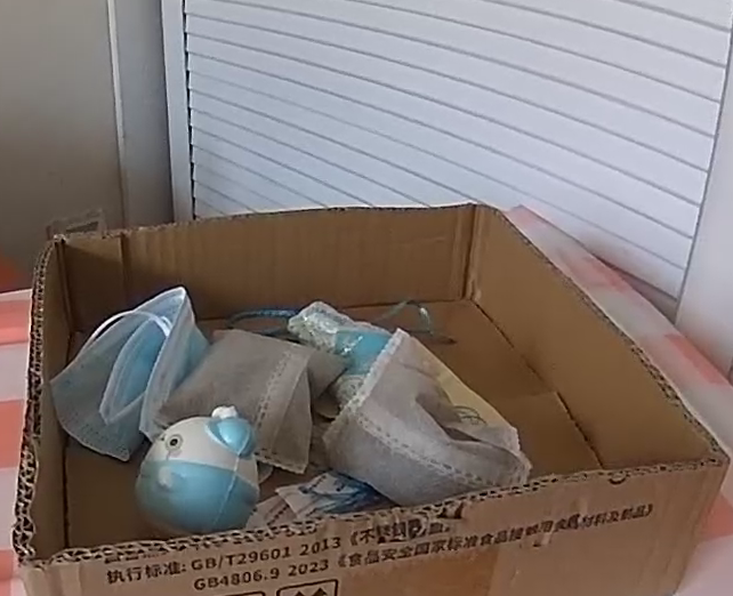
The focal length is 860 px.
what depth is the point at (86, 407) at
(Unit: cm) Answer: Looking through the camera, the point at (86, 407) is about 34.0 cm away.
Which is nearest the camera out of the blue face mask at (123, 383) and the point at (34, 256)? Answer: Of the blue face mask at (123, 383) and the point at (34, 256), the camera is closer to the blue face mask at (123, 383).
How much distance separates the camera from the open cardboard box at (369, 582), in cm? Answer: The open cardboard box at (369, 582) lies at roughly 25.9 cm from the camera.
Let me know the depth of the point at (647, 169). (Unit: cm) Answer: Measured from the camera, the point at (647, 169) is 57.9 cm away.
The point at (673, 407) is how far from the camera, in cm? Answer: Along the camera's viewing axis, the point at (673, 407) is 32.2 cm out.
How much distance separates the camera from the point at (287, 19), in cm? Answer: Looking through the camera, the point at (287, 19) is about 83.9 cm away.
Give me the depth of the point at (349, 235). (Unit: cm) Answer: The point at (349, 235) is at a depth of 47.5 cm.
